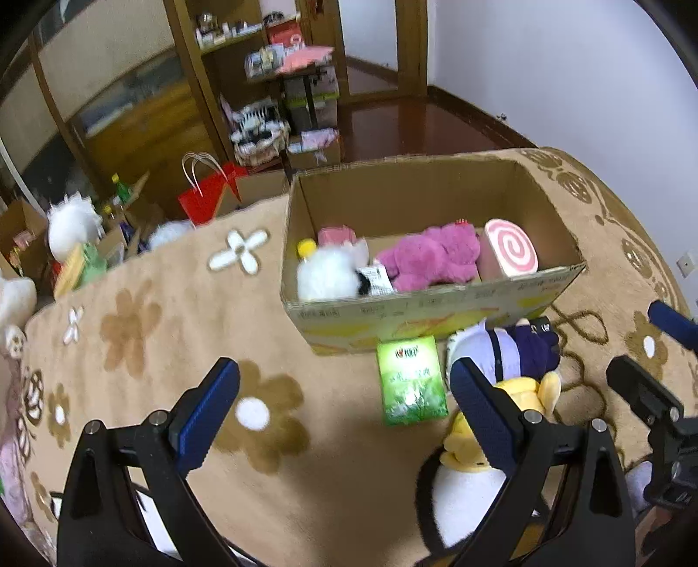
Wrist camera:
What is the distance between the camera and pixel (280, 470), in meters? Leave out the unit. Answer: 0.199
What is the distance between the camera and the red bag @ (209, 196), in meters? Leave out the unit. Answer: 0.702
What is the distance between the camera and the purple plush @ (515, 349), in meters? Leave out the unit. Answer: 0.187
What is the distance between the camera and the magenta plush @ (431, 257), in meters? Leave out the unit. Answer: 0.253
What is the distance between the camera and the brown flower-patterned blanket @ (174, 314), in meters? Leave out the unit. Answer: 0.297
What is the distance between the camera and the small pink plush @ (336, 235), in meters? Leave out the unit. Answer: 0.292
